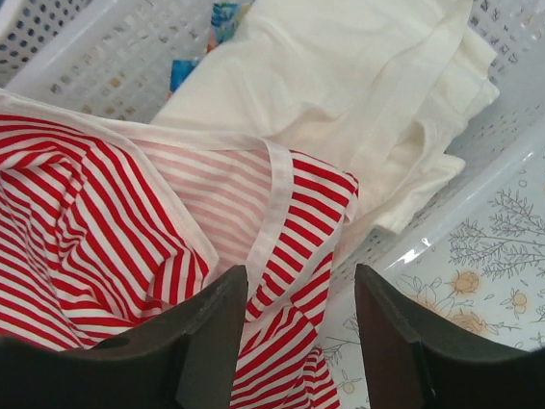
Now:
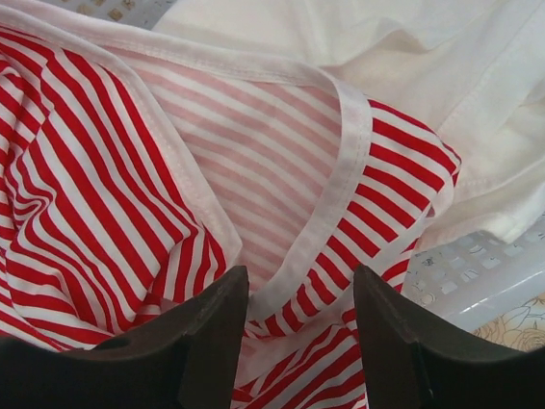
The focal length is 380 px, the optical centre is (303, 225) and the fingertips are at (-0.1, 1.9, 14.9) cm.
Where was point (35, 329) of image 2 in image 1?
[75, 325]
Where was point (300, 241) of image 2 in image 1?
[253, 252]
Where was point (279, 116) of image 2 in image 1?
[237, 171]
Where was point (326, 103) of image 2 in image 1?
[264, 159]
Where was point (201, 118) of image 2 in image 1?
[184, 179]
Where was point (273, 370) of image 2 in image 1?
[246, 345]
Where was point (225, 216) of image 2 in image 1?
[206, 239]
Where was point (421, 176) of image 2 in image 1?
[332, 197]
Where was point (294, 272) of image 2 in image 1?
[253, 276]
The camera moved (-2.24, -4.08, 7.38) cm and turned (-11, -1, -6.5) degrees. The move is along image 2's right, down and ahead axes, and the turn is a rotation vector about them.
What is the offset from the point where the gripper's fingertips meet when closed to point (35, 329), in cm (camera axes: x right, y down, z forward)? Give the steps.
In image 1: (75, 325)
Lens distortion: small
With the camera's turn undone = (75, 325) rotated by (11, 1, 6.5) degrees = (84, 225)
Disparity in y = 225 - 329 = -104 px
Pixels from centre = 225 - 225 = 0 px
Depth = (focal length * move down - pixels from centre * move ahead) / disparity = (380 * (-4.08) - 0 * 7.38) / (-104) = (-1550.4 - 0) / (-104) = -1550.4 / (-104) = 14.9 cm
Right of the camera: about -10.7 cm
Down from the camera: about 4.1 cm
From the fingertips = (right, down, depth) - fingertips = (-10.7, 4.1, 14.9) - (-0.1, 1.9, 14.9) = (-10.6, 2.2, 0.0) cm
Between the fingers? no
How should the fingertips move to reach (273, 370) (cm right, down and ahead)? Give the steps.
In image 1: (246, 345)
Lens distortion: small
With the camera's turn undone = (246, 345) rotated by (11, 1, 6.5) degrees = (246, 262)
Disparity in y = 262 - 370 = -108 px
Pixels from centre = 262 - 225 = 37 px
Depth = (focal length * move down - pixels from centre * move ahead) / disparity = (380 * (-4.08) - 37 * 7.38) / (-108) = (-1550.4 - 273.06) / (-108) = -1823.46 / (-108) = 16.9 cm
Right of the camera = (x - centre x) * depth / focal length = (273 - 303) * 16.9 / 380 = -1.3 cm
Down from the camera = (y - centre y) * depth / focal length = (370 - 225) * 16.9 / 380 = 6.4 cm
From the fingertips = (right, down, depth) - fingertips = (-1.3, 6.4, 16.9) - (-0.1, 1.9, 14.9) = (-1.2, 4.5, 2.0) cm
Between the fingers? no
